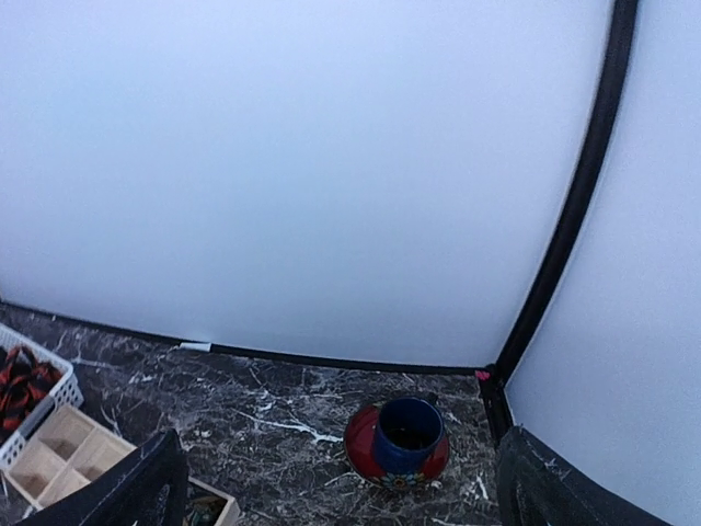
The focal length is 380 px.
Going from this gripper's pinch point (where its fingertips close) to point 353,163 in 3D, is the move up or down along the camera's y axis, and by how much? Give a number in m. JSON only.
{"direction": "up", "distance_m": 0.188}

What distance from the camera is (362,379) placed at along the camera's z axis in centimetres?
62.6

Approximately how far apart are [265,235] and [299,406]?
0.275 m

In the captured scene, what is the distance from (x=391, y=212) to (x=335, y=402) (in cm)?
31.4

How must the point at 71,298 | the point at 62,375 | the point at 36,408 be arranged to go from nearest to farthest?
the point at 36,408
the point at 62,375
the point at 71,298

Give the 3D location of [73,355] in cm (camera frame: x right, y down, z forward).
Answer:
(-51.1, 17.6, 58.1)

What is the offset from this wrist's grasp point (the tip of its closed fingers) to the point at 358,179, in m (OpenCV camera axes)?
(0.025, -0.169, 0.418)

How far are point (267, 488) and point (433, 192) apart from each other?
1.554 ft

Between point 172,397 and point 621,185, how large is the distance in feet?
2.474

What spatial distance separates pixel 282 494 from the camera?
17.19 inches

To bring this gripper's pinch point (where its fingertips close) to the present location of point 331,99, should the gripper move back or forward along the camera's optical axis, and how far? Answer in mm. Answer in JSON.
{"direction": "forward", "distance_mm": 362}

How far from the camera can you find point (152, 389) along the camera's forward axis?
1.821 feet

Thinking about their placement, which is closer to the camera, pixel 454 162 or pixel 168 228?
pixel 454 162

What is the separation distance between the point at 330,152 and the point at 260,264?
21.3 cm

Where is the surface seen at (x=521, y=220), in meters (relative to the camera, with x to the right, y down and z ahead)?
(0.280, -0.066, 0.530)

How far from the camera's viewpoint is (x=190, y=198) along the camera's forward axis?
1.760ft

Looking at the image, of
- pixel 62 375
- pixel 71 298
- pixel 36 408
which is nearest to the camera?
pixel 36 408

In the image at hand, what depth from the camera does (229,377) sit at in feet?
1.973

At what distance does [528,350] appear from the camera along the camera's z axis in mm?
623

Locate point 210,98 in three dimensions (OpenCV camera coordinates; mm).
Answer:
(-176, -226, 457)

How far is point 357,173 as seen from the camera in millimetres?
507

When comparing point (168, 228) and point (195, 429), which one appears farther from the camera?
point (168, 228)

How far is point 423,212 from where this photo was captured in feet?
1.744

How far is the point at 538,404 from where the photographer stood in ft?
1.803

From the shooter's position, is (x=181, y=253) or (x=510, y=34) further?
(x=181, y=253)

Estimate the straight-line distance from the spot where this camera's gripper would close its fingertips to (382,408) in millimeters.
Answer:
407

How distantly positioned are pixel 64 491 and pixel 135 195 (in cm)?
46.2
